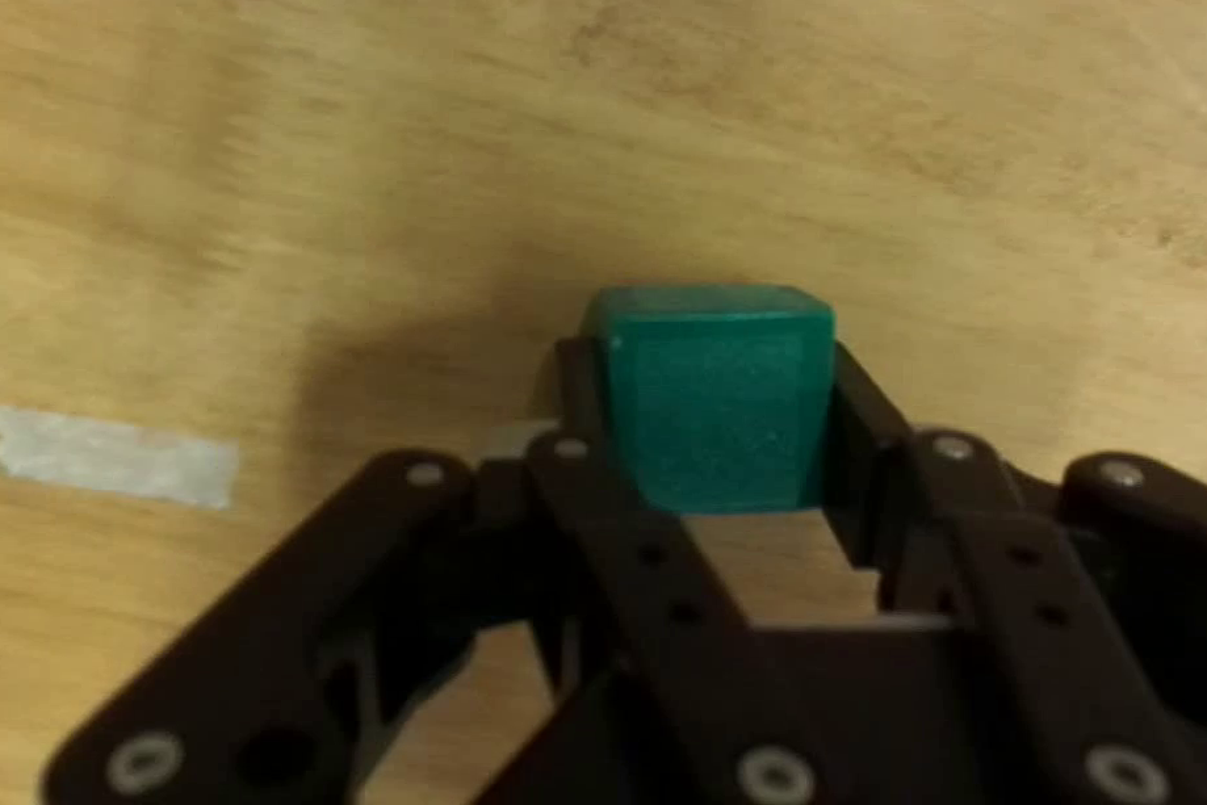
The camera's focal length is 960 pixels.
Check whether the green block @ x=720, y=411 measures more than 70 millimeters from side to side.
No
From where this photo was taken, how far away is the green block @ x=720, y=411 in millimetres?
147 millimeters
